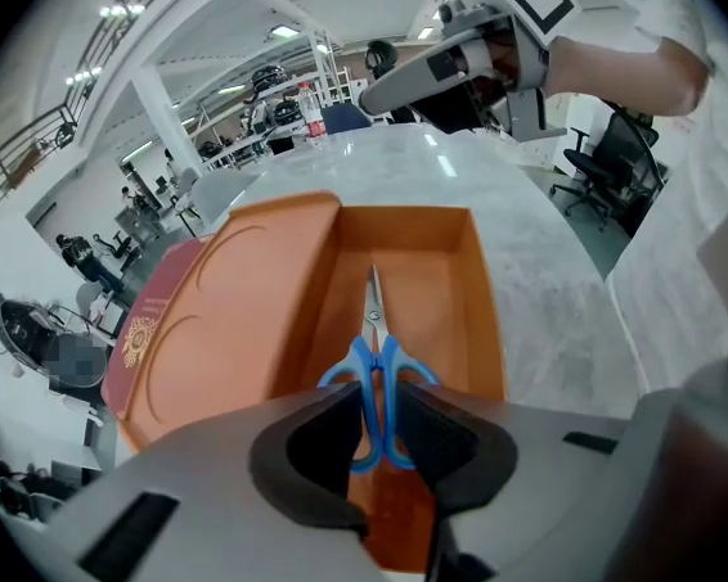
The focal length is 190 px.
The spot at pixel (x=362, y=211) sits 17 centimeters from the camera.
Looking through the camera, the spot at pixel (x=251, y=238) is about 17 centimeters away.
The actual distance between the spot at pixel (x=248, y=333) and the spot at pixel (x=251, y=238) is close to 10 centimeters.
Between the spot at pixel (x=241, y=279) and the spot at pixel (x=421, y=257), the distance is 17 centimeters.
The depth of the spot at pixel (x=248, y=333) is 11 centimeters.
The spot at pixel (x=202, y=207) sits 62 centimeters from the camera.
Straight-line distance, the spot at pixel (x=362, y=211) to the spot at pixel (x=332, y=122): 142 centimeters.
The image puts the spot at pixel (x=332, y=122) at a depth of 107 centimeters.
